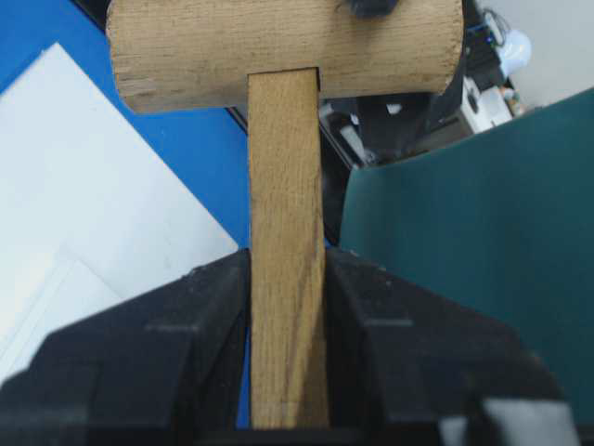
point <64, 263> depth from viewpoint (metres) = 0.36
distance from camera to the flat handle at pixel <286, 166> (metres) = 0.15
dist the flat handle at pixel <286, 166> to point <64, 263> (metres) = 0.26
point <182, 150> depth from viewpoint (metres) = 0.52
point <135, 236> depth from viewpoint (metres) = 0.43
